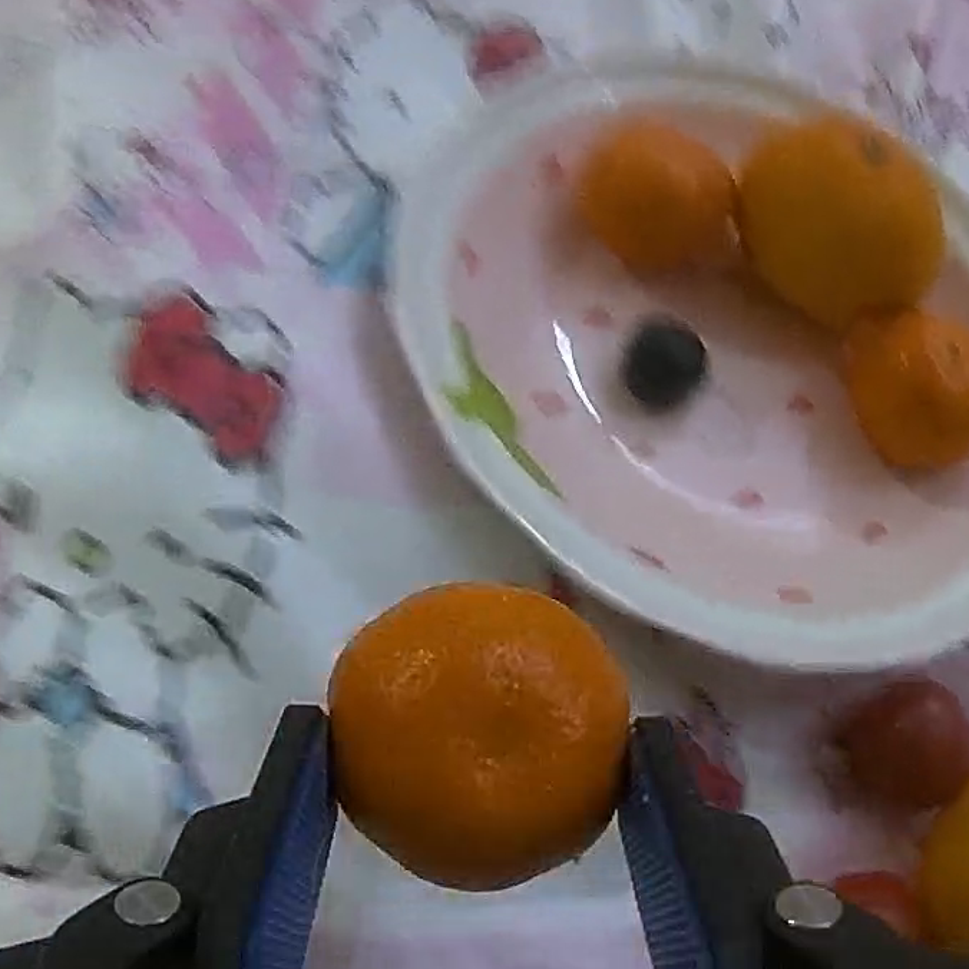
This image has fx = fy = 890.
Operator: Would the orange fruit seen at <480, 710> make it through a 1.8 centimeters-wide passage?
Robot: no
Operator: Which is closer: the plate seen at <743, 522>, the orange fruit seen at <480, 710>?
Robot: It looks like the orange fruit is nearer.
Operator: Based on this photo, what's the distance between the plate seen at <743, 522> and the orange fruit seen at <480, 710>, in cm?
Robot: Approximately 13.1 centimeters.
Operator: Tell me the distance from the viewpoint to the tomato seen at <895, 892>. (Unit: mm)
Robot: Roughly 169 millimeters.
